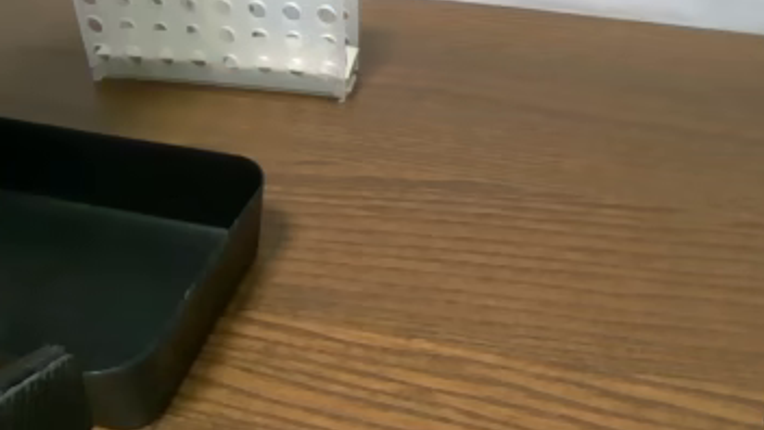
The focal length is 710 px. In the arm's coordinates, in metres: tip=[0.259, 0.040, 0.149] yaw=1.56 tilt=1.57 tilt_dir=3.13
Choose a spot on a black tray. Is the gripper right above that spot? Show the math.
Black tray: pixel (68, 237)
Going straight down, the gripper lands: below the image
Error right in the image ≈ -0.187 m
Error up in the image ≈ 0.196 m
Image right, in the arm's axes = (cos(yaw), sin(yaw)) = (cos(1.56), sin(1.56)) = (0.011, 1.000)
Image up, in the arm's axes = (-sin(yaw), cos(yaw)) = (-1.000, 0.011)
Move = error right · image right + error up · image up = -0.187 · (0.011, 1.000) + 0.196 · (-1.000, 0.011) = (-0.198, -0.185) m
New position = tip + move = (0.259, 0.040) + (-0.198, -0.185) = (0.061, -0.145) m
Length of the move = √((-0.198)² + (-0.185)²) = 0.271 m
Lined up (within 0.02 m)? 0.271 ≥ 0.02, so no
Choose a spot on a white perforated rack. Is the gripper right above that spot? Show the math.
White perforated rack: pixel (211, 7)
Going straight down, the gripper lands: below the image
Error right in the image ≈ -0.156 m
Error up in the image ≈ 0.350 m
Image right, in the arm's axes = (cos(yaw), sin(yaw)) = (cos(1.56), sin(1.56)) = (0.011, 1.000)
Image up, in the arm's axes = (-sin(yaw), cos(yaw)) = (-1.000, 0.011)
Move = error right · image right + error up · image up = -0.156 · (0.011, 1.000) + 0.350 · (-1.000, 0.011) = (-0.352, -0.152) m
New position = tip + move = (0.259, 0.040) + (-0.352, -0.152) = (-0.093, -0.112) m
Length of the move = √((-0.352)² + (-0.152)²) = 0.383 m
Lined up (within 0.02 m)? 0.383 ≥ 0.02, so no
